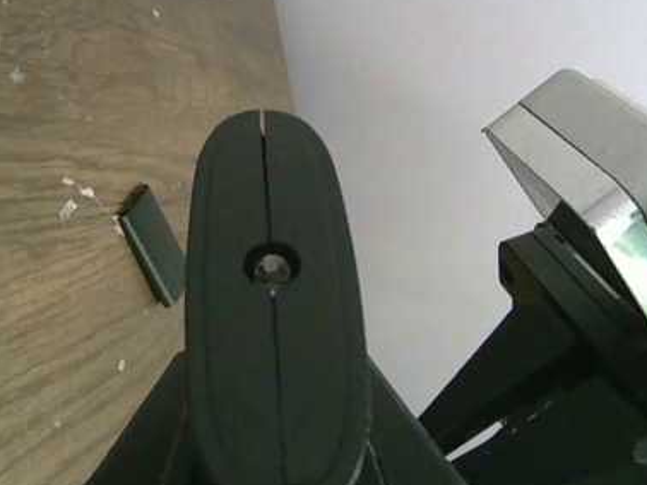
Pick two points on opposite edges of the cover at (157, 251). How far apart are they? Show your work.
True span ~ 6.8 cm
Edges: (128, 194), (179, 295)
Span in the image = sqrt((179 - 128)**2 + (295 - 194)**2) = 113 px
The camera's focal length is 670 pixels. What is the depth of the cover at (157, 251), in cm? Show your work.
Distance = focal length * true span / span in the image = 670 * 6.8 / 113 = 40.3 cm
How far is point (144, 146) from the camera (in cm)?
40.8
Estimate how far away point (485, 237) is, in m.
0.753
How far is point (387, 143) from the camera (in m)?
0.782
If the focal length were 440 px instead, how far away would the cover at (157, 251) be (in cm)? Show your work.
Distance = focal length * true span / span in the image = 440 * 6.8 / 113 = 26.5 cm
